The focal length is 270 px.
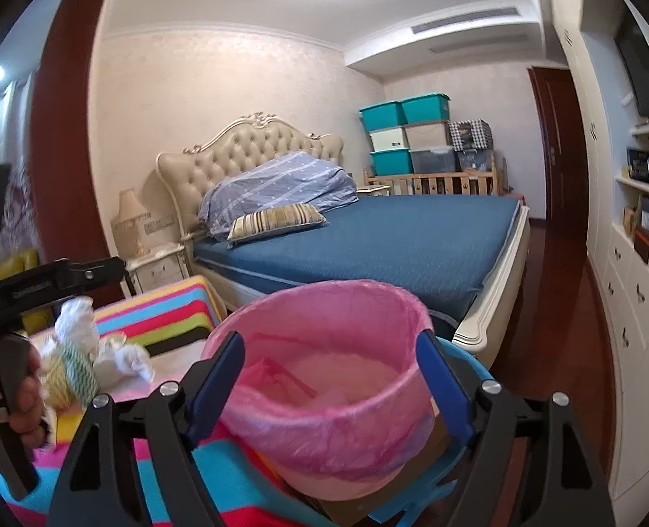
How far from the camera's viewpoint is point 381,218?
1.452 metres

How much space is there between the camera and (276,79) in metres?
2.362

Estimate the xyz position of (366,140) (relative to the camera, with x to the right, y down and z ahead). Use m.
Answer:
(0.576, -1.705, 3.383)

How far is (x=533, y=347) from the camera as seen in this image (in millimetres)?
996

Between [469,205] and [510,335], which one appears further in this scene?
[469,205]

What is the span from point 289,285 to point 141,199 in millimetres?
1580

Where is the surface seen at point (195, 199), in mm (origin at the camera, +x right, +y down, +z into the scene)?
(-1034, -509, 1907)

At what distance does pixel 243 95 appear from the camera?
2150 millimetres

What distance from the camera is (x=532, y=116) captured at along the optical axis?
2.218m

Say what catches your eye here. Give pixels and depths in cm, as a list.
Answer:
- pink-lined bin (328,396): 34.7 cm

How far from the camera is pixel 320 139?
277.9 centimetres

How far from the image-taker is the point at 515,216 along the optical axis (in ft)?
3.938

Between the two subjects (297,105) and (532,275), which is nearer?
(532,275)

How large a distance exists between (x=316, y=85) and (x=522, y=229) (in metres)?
2.805

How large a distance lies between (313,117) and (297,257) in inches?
94.64

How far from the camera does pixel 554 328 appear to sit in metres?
1.044

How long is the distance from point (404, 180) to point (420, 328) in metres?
3.268

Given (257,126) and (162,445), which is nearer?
(162,445)
